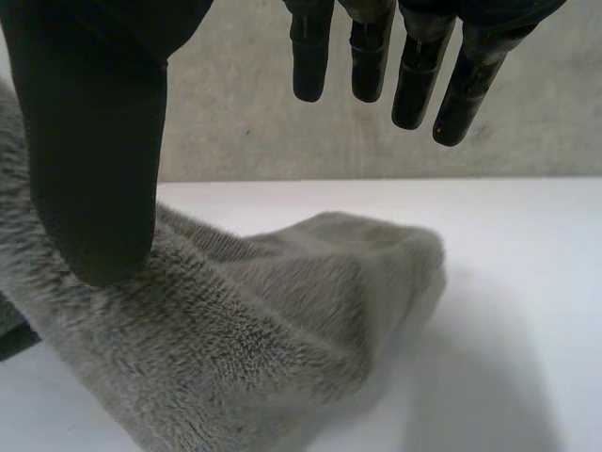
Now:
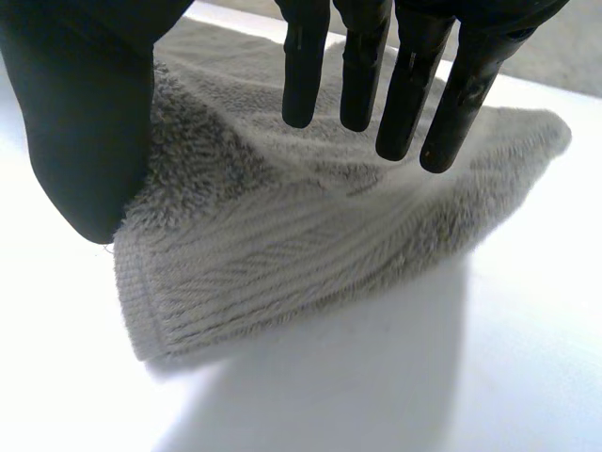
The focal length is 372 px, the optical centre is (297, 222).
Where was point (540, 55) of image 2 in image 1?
[592, 150]
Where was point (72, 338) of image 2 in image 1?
out of view
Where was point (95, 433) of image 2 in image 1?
out of view
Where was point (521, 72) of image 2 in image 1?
[578, 170]
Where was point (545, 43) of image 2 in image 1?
[593, 140]
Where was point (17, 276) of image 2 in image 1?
out of view
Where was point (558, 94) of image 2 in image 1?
out of view
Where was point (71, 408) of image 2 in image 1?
out of view
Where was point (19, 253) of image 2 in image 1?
out of view
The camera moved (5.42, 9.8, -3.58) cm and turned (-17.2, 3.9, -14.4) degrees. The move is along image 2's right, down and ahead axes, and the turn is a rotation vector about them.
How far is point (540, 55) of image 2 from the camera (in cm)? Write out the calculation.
In image 1: (592, 150)
Lens distortion: small
With the camera's turn undone = (592, 150) rotated by (17.2, -3.9, 14.4) degrees = (596, 111)
Disparity in x = 596 - 540 = 56 px
Pixels from centre = 596 - 297 = 299 px
Depth = (focal length * move right - pixels from centre * move ahead) / disparity = (372 * 5.42 - 299 * (-3.58)) / 56 = (2016.24 - (-1070.42)) / 56 = 3086.66 / 56 = 55.1 cm
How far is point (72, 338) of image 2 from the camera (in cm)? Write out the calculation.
In image 1: out of view, so can't triangulate
Estimated depth ≈ 28.3 cm
